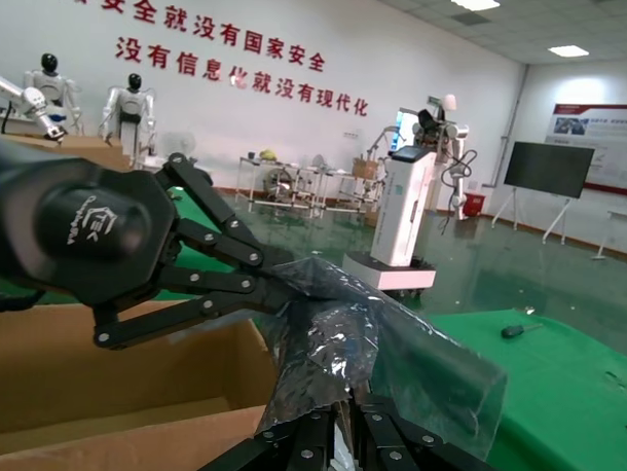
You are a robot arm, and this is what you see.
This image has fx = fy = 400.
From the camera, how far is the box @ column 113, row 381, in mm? About 523 millimetres.
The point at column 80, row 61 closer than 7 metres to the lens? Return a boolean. True
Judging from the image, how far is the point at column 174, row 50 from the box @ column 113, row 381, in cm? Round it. It comes to 535 centimetres.
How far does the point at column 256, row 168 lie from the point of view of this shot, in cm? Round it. I'd say 581 centimetres.
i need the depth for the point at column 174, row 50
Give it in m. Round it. I'd estimate 5.03 metres.
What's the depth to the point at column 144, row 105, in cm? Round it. It's 468 centimetres away.
